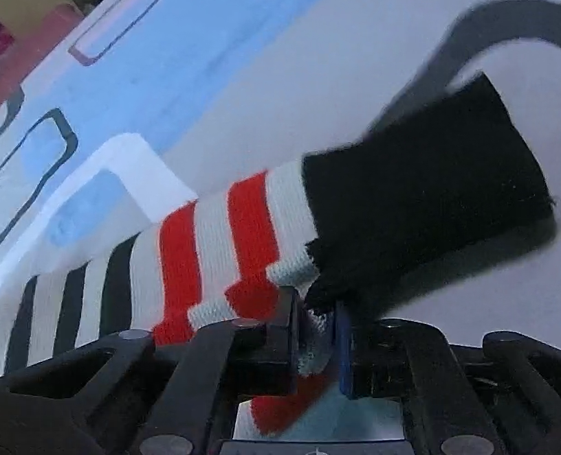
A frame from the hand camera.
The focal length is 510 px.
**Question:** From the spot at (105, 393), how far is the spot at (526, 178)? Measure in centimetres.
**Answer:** Approximately 12.6 cm.

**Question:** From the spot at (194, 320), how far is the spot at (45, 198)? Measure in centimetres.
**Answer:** Approximately 20.1 cm.

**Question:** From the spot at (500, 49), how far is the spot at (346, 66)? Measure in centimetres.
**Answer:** Approximately 7.7 cm.

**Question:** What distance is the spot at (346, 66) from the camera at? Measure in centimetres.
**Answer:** Approximately 23.8 cm.

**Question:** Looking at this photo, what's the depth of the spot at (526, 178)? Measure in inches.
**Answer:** Approximately 5.5 in.

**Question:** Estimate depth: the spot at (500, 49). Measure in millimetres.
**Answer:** Approximately 190 mm.

